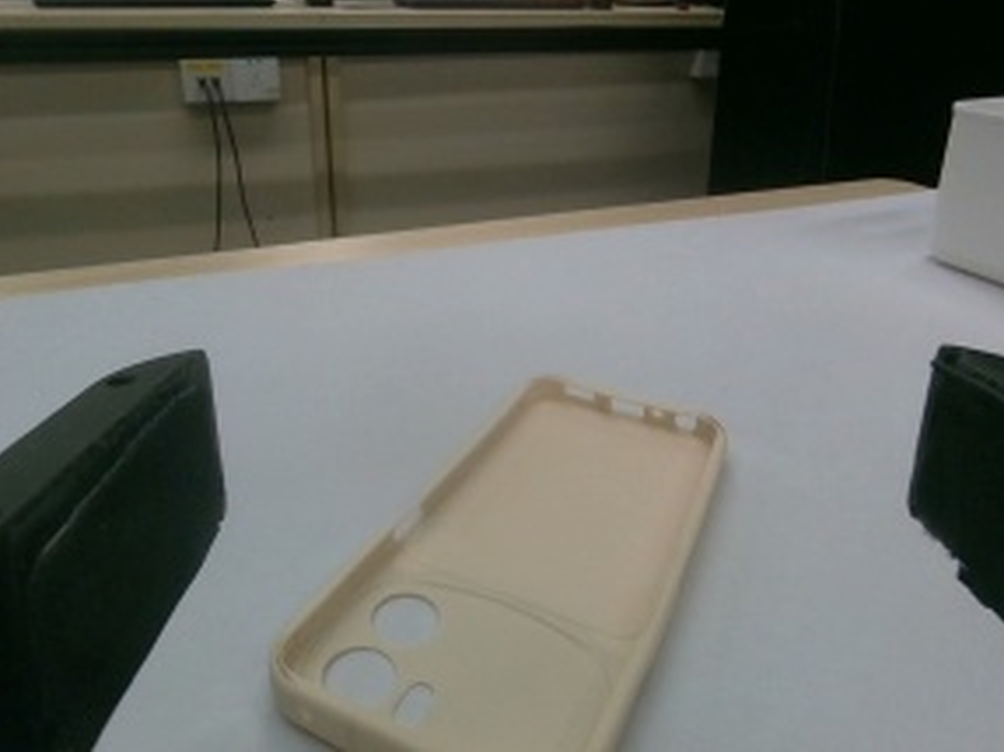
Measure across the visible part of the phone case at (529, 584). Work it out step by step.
Real size: about 8.5 cm
Edge pixels: (392, 531), (660, 635)
Apparent size = sqrt((660 - 392)^2 + (635 - 531)^2) = 287 px
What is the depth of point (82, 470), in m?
0.066
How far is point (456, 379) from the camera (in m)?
0.328
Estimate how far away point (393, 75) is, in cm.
151.8
